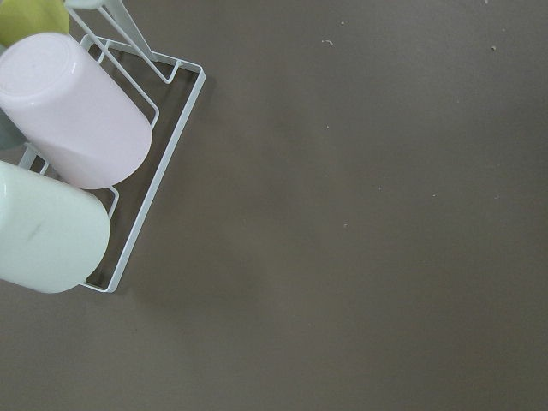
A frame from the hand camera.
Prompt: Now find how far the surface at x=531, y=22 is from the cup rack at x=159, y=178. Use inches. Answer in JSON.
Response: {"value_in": 15.6}

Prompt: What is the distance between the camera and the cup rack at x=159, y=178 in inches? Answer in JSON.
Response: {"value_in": 14.9}

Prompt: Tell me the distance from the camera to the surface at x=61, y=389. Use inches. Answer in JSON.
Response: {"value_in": 13.4}

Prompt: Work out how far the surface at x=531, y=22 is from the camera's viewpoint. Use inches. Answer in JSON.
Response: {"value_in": 15.5}

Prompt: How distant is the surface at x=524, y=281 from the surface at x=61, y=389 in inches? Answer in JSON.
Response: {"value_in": 16.0}

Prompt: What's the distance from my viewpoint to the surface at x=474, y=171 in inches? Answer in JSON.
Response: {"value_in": 14.3}

